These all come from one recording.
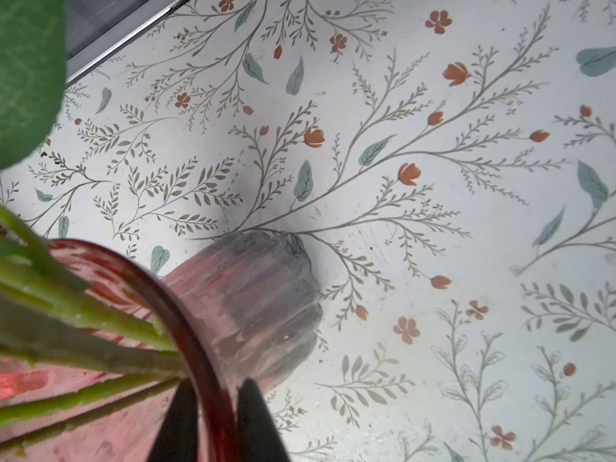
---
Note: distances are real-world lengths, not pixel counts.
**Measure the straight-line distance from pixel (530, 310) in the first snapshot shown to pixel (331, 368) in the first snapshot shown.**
13.4 centimetres

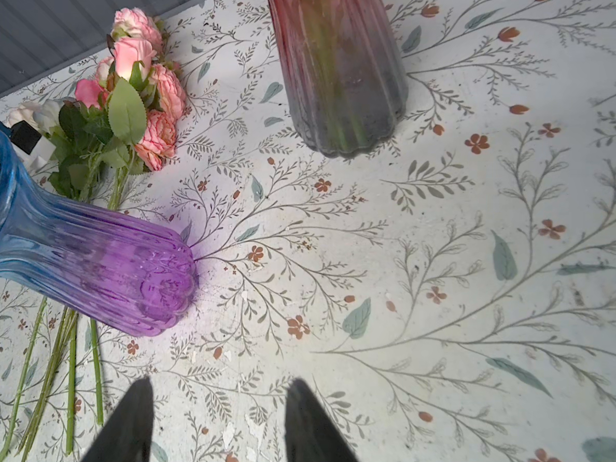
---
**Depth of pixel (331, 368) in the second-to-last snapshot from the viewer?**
28.8 centimetres

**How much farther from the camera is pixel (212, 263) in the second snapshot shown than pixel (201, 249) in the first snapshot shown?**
5.6 centimetres

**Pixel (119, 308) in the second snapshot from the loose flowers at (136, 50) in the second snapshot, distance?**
28.0 centimetres

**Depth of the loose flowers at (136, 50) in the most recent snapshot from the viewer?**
35.8 centimetres

